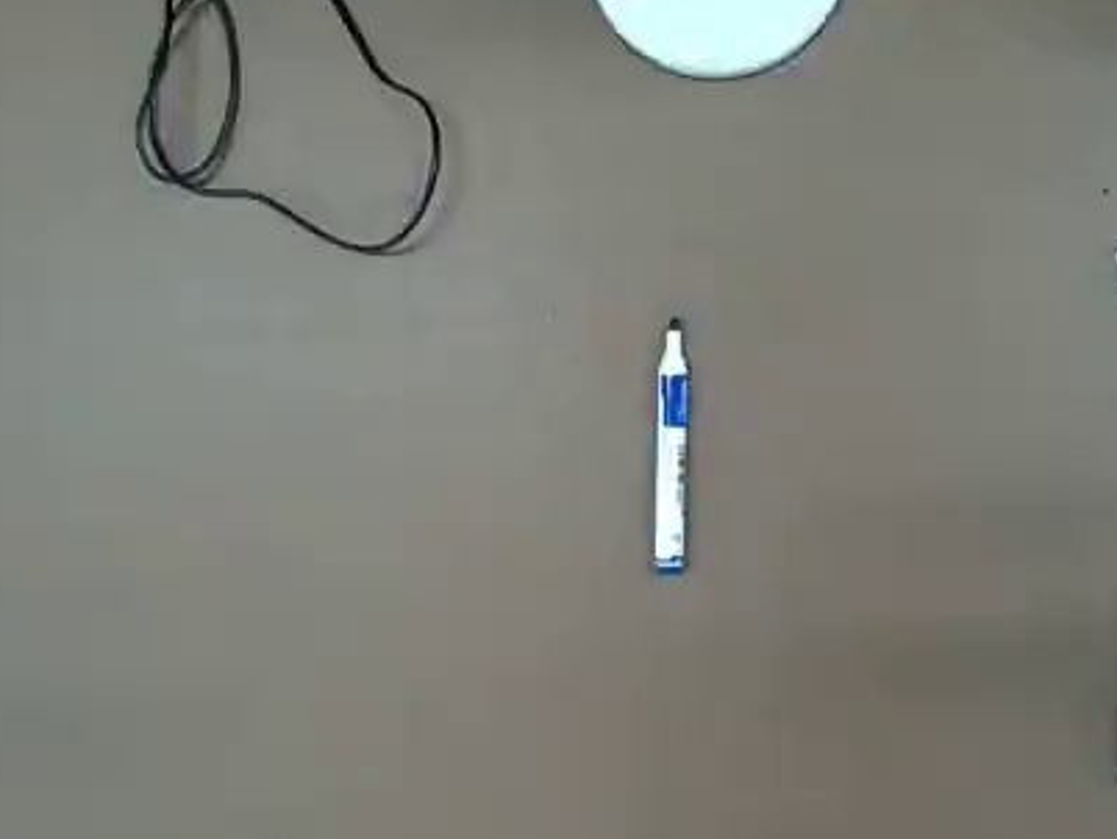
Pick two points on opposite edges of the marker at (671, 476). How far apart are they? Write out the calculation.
Real span ≈ 13.6 cm
Endpoints: (669, 573), (675, 321)
Apparent span = √((675 - 669)² + (573 - 321)²) = 252 px
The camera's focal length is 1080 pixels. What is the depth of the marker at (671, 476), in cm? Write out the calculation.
Distance from the camera = focal length × real span / apparent span = 1080 × 13.6 / 252 = 58.3 cm
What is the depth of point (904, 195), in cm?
57.0
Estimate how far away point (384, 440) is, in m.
0.593
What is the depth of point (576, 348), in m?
0.584
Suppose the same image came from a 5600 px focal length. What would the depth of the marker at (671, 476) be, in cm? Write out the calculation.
Distance from the camera = focal length × real span / apparent span = 5600 × 13.6 / 252 = 302.2 cm
